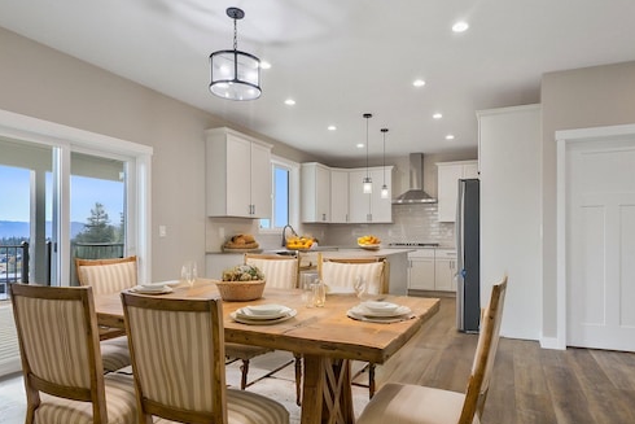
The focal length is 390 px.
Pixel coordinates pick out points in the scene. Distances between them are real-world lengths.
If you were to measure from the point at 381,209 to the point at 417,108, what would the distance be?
116 inches

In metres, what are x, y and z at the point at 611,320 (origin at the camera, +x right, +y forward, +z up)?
(2.73, 3.37, -1.01)

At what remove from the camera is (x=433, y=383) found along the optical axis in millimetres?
2797

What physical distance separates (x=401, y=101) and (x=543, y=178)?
1756 mm

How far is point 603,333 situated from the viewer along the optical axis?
3.39m

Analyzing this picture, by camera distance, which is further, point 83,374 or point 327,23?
point 327,23

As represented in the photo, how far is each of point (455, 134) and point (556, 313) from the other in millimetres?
3200

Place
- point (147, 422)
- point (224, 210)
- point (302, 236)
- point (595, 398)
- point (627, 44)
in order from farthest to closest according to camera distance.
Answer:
point (302, 236) > point (224, 210) > point (627, 44) > point (595, 398) > point (147, 422)

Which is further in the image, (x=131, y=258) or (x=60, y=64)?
(x=60, y=64)

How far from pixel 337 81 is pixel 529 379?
3123 millimetres

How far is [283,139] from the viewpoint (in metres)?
6.37

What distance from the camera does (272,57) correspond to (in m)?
3.43

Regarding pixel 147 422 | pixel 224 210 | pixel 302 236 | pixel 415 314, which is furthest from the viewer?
pixel 302 236

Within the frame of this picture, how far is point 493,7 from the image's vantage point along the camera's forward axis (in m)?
2.55

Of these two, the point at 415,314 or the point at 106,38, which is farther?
the point at 106,38

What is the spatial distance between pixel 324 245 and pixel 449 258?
2.50 meters

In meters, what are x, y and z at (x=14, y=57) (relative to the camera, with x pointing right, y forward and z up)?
(-2.27, 3.21, 1.16)

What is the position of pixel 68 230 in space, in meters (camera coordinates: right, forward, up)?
(-2.19, 3.64, -0.17)

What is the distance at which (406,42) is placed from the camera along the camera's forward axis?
3066 mm

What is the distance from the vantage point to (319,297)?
1952 mm

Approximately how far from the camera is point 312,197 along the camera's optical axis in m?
7.04

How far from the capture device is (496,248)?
4.02 meters

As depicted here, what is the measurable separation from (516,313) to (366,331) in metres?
3.12
